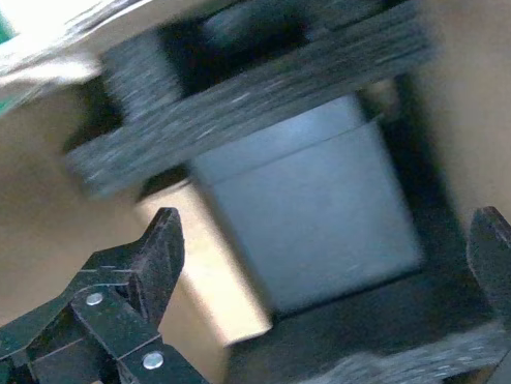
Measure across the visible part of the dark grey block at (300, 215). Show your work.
Real size ≈ 16.6 cm
Endpoints: (230, 244), (395, 176)
Apparent size = sqrt((395 - 230)^2 + (244 - 176)^2) = 178 px
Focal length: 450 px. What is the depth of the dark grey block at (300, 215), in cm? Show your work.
Distance from the camera = focal length * real size / apparent size = 450 * 16.6 / 178 = 42.0 cm
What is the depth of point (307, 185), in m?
0.399
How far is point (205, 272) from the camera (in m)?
0.421
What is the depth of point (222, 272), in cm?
42.0
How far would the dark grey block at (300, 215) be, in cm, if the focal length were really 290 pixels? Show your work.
Distance from the camera = focal length * real size / apparent size = 290 * 16.6 / 178 = 27.0 cm
